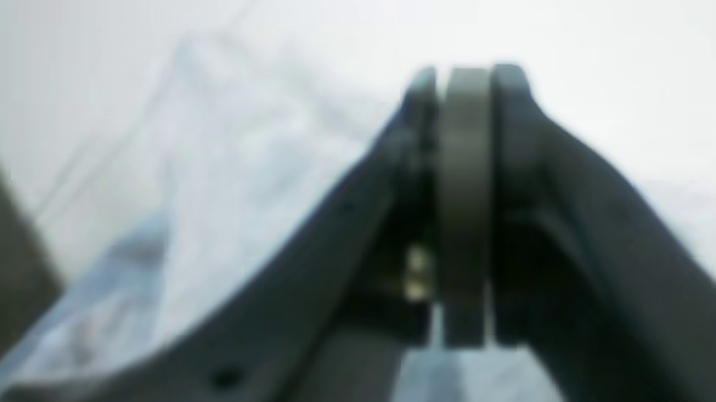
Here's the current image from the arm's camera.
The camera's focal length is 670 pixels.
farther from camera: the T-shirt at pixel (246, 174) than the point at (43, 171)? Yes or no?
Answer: No.
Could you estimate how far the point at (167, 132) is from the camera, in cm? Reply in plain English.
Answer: The range from the camera to the point at (167, 132) is 32 cm.
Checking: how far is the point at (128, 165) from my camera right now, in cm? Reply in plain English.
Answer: Looking through the camera, the point at (128, 165) is about 32 cm away.
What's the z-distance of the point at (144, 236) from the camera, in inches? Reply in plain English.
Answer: The point at (144, 236) has a depth from the camera of 12 in.
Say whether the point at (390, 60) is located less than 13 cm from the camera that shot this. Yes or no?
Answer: No.
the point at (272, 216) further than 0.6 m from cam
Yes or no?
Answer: No.
